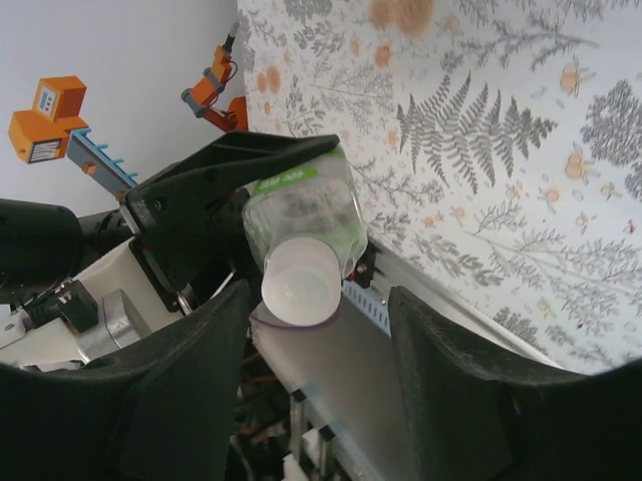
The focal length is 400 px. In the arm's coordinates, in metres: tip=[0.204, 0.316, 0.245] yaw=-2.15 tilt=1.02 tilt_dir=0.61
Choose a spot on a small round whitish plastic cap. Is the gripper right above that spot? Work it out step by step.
Small round whitish plastic cap: pixel (300, 289)
Where the gripper would land: (331, 284)
Gap right in the picture ≈ -0.008 m
Gap up in the picture ≈ -0.004 m
Picture right, in the arm's axes = (cos(yaw), sin(yaw)) = (cos(-2.15), sin(-2.15)) = (-0.547, -0.837)
Picture up, in the arm's axes = (-sin(yaw), cos(yaw)) = (0.837, -0.547)
Move = gap right * picture right + gap up * picture up = -0.008 * (-0.547, -0.837) + (-0.004) * (0.837, -0.547) = (0.001, 0.009) m
Goal = tip + move = (0.204, 0.316) + (0.001, 0.009) = (0.205, 0.325) m
Distance to move = sqrt(0.001^2 + 0.009^2) = 0.009 m
Lined up (within 0.02 m)? 0.009 < 0.02, so yes
